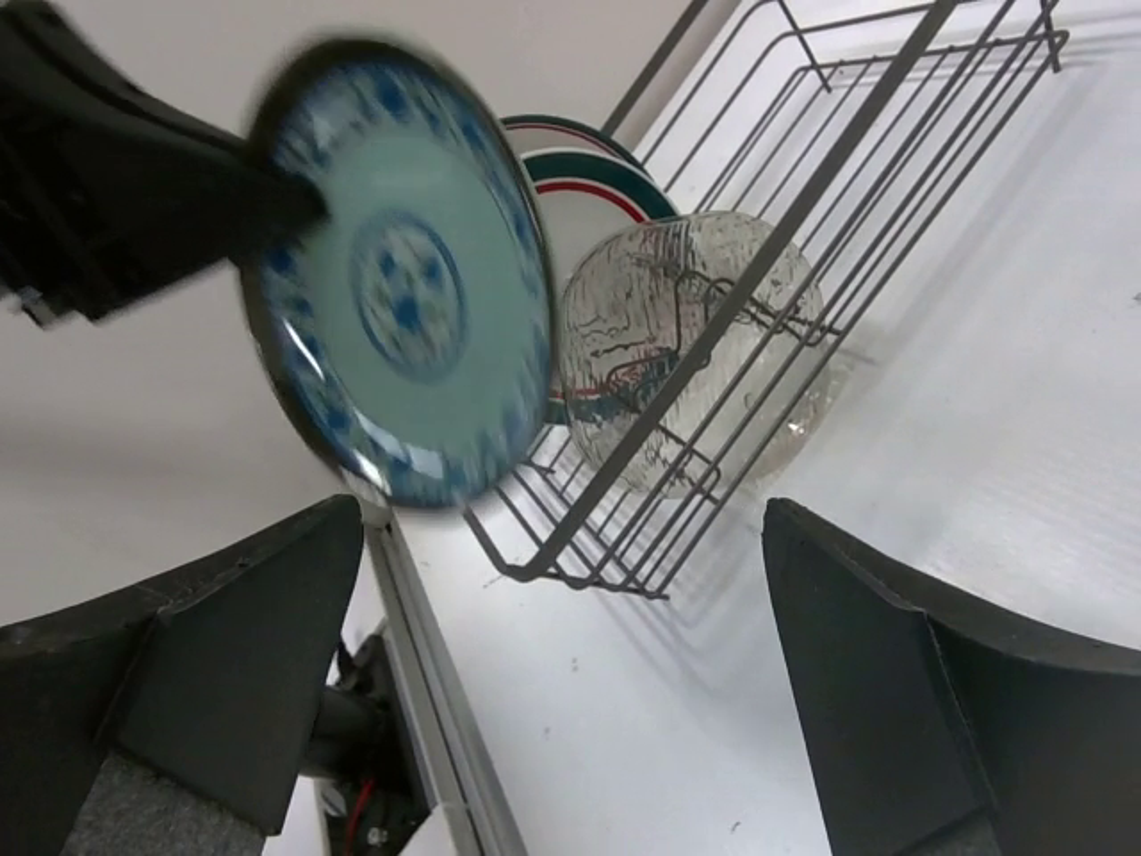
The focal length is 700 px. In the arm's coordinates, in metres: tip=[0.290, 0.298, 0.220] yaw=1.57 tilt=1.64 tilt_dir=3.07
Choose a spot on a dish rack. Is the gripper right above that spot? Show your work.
Dish rack: at (849, 132)
Spot straight below the gripper: (960, 763)
Error right in the picture ≈ 0.084 m, ignoring height (the point only appears left of the landing spot because of the viewpoint)
Error up in the picture ≈ 0.207 m
Picture right, in the arm's axes = (cos(yaw), sin(yaw)) = (cos(1.57), sin(1.57)) = (0.001, 1.000)
Picture up, in the arm's axes = (-sin(yaw), cos(yaw)) = (-1.000, 0.001)
Move = error right * picture right + error up * picture up = 0.084 * (0.001, 1.000) + 0.207 * (-1.000, 0.001) = (-0.207, 0.084) m
Goal = tip + move = (0.290, 0.298) + (-0.207, 0.084) = (0.083, 0.382) m
Length of the move = sqrt((-0.207)^2 + 0.084^2) = 0.223 m
Lined up (within 0.02 m)? 0.223 >= 0.02, so no
